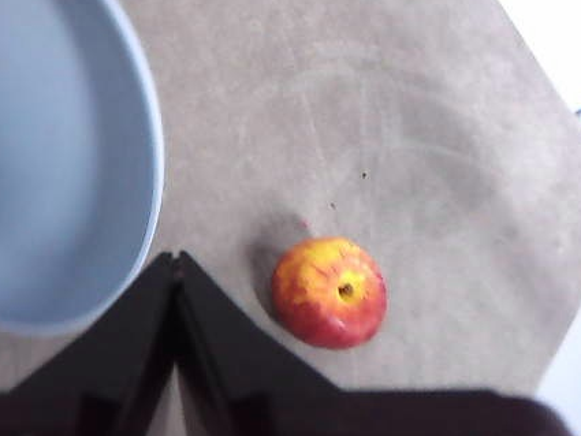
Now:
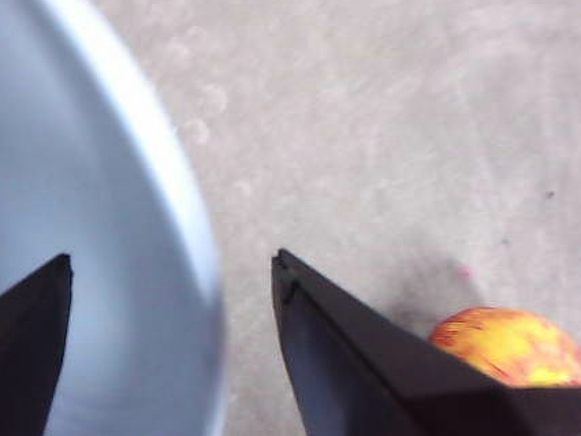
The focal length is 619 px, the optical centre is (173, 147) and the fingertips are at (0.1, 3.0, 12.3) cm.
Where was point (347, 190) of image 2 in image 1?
[225, 160]
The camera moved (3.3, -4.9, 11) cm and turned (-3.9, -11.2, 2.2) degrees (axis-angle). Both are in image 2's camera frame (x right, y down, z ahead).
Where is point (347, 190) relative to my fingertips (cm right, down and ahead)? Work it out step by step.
In image 1: (225, 160)
Lens distortion: small
Without the rotation = (225, 160) rotated by (3.9, 11.2, -2.2) degrees = (350, 113)
Disparity in y = 113 − 190 = -77 px
Pixels from centre = 113 − 147 = -34 px
Depth = (focal length × move down − pixels from centre × move ahead) ÷ disparity = (619 × (-4.9) − (-34) × 11) ÷ (-77) = (-3033.1 − (-374)) ÷ (-77) = -2659.1 ÷ (-77) = 34.5 cm
Right of the camera = (x − centre x) × depth ÷ focal length = (347 − 173) × 34.5 ÷ 619 = 9.7 cm
Down from the camera = (y − centre y) × depth ÷ focal length = (190 − 147) × 34.5 ÷ 619 = 2.4 cm
From the fingertips = (right, down, depth) − fingertips = (9.7, 2.4, 34.5) − (0.1, 3.0, 12.3) = (9.6, -0.6, 22.2) cm
Is that point where the fingertips would close? no
